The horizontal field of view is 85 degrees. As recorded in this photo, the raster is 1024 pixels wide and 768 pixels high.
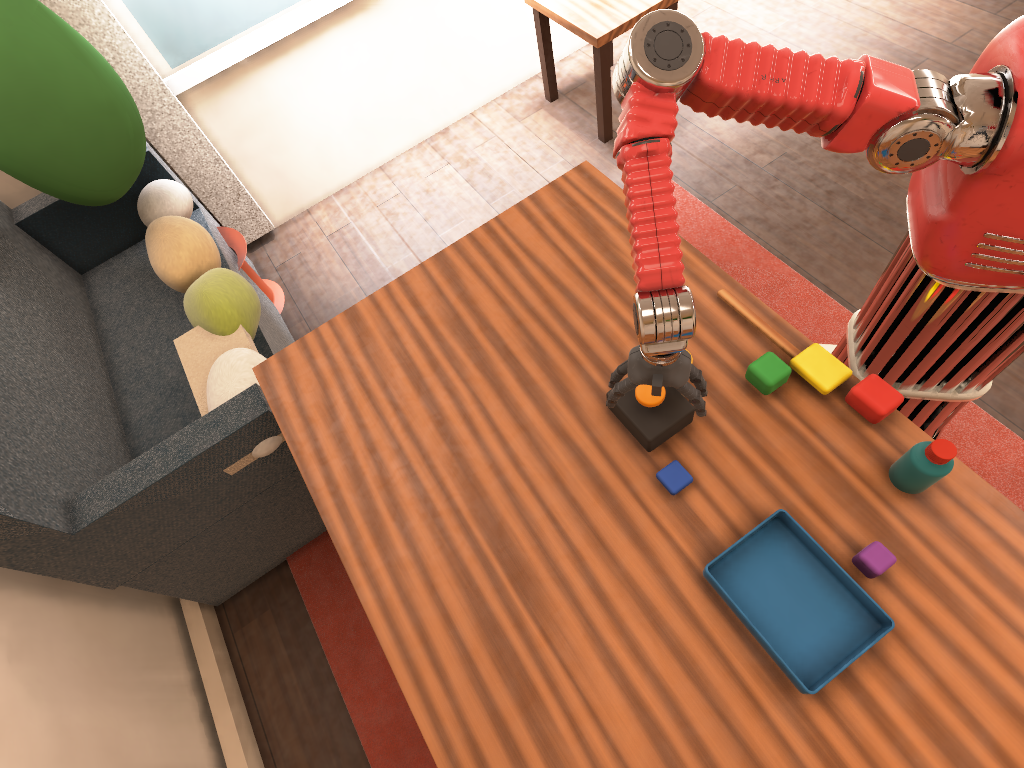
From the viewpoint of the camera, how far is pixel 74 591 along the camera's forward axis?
4.988ft

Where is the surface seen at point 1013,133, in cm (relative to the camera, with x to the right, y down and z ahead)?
(61.7, -30.8, 69.0)

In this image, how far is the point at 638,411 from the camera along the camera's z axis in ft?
3.43

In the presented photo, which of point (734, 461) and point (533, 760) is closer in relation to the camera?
point (533, 760)

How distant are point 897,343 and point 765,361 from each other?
0.883ft

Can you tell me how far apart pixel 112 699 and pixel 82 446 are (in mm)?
662

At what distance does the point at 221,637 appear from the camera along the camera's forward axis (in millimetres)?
1830

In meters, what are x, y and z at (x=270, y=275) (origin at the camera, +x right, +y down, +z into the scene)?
(-1.130, -0.507, 2.623)

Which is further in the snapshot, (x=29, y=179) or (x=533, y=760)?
(x=29, y=179)

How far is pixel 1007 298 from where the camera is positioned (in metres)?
0.91

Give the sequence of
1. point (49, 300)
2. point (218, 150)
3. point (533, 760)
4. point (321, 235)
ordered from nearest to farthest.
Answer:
point (533, 760)
point (49, 300)
point (218, 150)
point (321, 235)

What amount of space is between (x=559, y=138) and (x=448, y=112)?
606 mm

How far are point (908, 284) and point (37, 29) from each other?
2.17 m

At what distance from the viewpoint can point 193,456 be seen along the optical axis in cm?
135.4

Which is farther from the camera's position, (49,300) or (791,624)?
(49,300)

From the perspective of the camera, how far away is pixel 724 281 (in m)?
1.22

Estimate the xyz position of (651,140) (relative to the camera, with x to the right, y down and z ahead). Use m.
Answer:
(0.175, -0.306, 0.705)

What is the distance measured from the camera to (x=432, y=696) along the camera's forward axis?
3.063 ft

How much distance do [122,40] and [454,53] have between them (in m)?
1.35

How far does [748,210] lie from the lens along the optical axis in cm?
228.8

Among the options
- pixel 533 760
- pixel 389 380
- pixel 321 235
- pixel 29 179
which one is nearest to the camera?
pixel 533 760

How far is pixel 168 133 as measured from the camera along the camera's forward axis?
2.18m

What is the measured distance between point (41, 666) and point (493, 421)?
1206mm
